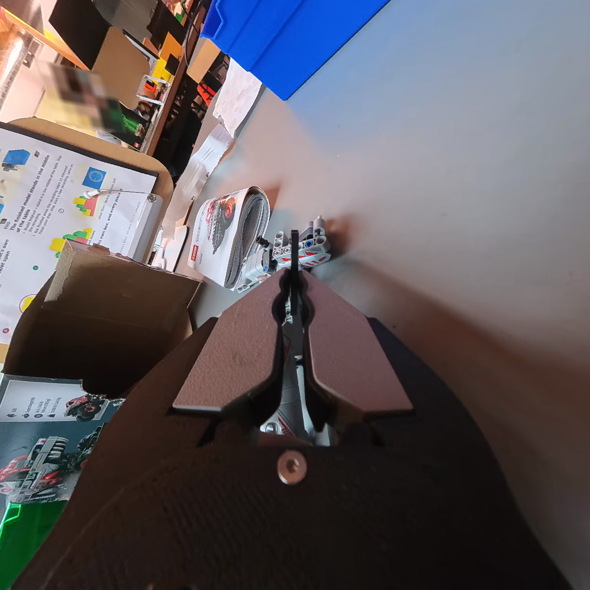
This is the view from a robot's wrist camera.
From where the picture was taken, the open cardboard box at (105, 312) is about 296 mm away.
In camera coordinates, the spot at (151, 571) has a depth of 38 mm.
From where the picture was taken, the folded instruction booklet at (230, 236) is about 245 mm away.
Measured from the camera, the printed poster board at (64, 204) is 355 mm away.
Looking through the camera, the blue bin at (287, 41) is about 243 mm away.
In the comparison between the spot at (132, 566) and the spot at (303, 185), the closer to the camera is the spot at (132, 566).
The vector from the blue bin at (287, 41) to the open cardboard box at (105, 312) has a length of 352 mm.
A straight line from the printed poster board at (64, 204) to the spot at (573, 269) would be 520 mm long.
